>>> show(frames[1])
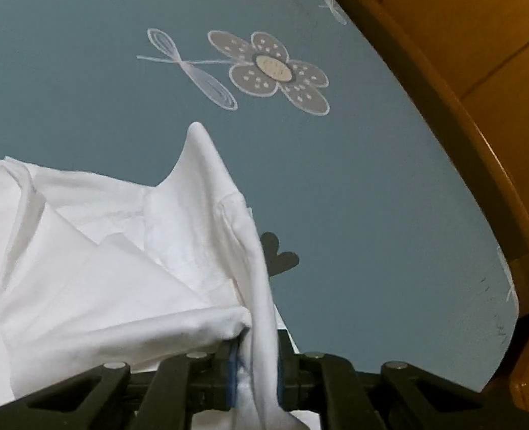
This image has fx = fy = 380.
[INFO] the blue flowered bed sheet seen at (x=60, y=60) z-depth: 26.9 cm
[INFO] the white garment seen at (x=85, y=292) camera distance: 16.4 cm
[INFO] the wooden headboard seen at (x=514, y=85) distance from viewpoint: 48.8 cm
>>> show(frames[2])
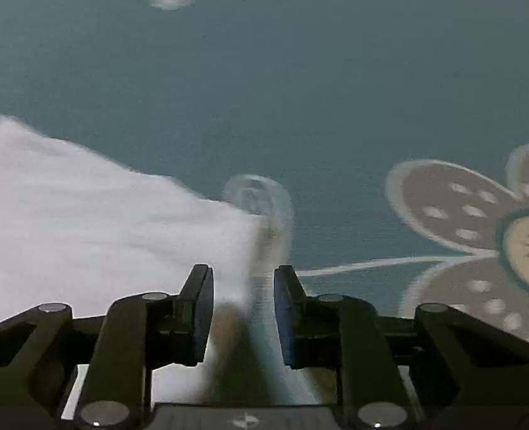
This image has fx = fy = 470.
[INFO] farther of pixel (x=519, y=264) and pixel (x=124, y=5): Pixel (x=124, y=5)
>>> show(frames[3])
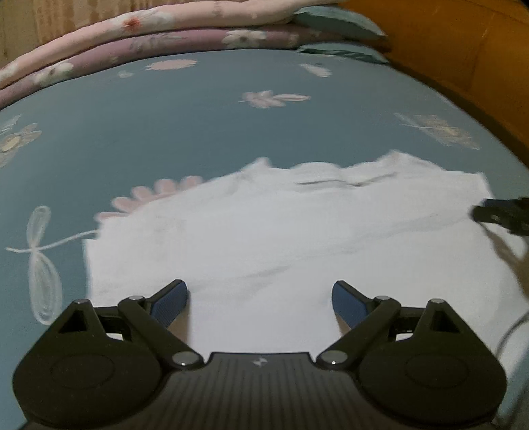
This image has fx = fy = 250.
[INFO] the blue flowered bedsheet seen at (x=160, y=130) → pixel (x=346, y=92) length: 38.7 cm
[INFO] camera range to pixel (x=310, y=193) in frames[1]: 34.3 cm
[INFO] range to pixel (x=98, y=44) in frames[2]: 31.3 cm
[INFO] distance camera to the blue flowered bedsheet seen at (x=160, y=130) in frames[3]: 30.7 cm
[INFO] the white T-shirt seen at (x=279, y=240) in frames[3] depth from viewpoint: 19.1 cm
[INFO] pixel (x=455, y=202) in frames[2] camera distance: 20.7 cm
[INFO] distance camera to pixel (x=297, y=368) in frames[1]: 10.4 cm
